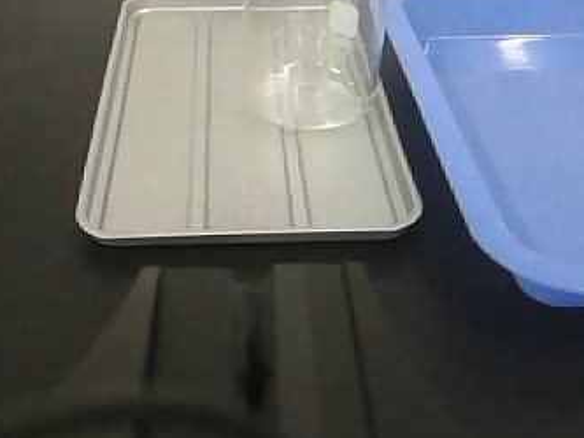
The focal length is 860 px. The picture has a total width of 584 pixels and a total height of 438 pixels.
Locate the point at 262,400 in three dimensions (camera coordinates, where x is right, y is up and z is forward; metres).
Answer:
(-0.003, -0.019, 0.096)

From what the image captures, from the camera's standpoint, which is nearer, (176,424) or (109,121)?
(176,424)

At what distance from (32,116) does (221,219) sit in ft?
0.429

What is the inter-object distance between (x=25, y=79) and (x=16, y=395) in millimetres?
219

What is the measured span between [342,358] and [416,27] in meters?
0.420

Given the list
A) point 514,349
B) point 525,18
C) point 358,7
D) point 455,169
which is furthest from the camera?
point 525,18

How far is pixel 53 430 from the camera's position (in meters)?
0.078

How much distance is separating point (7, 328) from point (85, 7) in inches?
10.91

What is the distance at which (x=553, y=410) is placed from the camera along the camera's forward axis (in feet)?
0.997

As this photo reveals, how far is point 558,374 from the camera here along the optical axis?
31.6cm

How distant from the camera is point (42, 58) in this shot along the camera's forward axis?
1.586ft

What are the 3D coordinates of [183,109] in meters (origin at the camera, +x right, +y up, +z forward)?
(-0.056, 0.056, 0.441)

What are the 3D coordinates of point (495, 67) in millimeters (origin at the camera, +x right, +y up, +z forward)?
(112, 84, 480)

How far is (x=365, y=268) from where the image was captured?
0.353 metres

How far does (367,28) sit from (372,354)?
32.1 cm

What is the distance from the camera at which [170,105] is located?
442 millimetres

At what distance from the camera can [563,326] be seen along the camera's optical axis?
33.3 centimetres

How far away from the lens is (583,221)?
0.379m

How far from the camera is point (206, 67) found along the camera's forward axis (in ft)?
1.559

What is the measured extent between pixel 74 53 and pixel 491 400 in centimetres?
30.8

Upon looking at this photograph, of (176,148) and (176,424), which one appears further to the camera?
(176,148)

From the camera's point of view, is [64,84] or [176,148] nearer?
[176,148]

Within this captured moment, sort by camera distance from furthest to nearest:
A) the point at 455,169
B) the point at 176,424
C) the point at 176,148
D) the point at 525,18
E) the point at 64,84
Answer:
the point at 525,18
the point at 64,84
the point at 176,148
the point at 455,169
the point at 176,424
